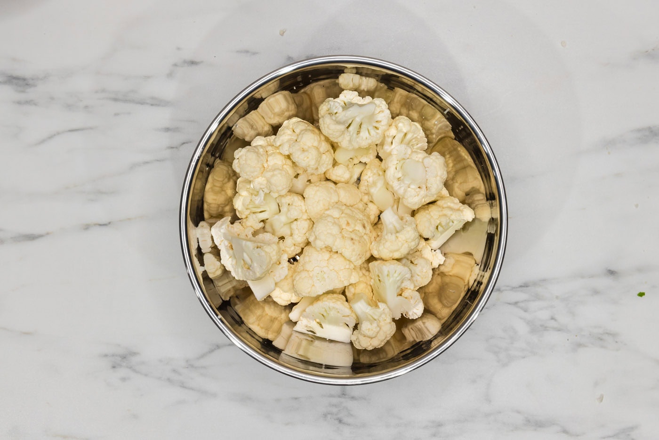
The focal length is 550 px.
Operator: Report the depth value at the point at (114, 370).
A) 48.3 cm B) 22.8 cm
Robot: A
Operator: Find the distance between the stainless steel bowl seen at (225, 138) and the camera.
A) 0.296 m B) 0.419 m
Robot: B
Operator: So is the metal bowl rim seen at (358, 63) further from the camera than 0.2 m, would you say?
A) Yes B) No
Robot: A
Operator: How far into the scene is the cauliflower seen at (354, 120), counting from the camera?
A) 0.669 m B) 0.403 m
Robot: B
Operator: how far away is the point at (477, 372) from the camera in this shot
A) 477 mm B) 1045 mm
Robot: A
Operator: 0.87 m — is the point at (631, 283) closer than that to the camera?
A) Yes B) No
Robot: A
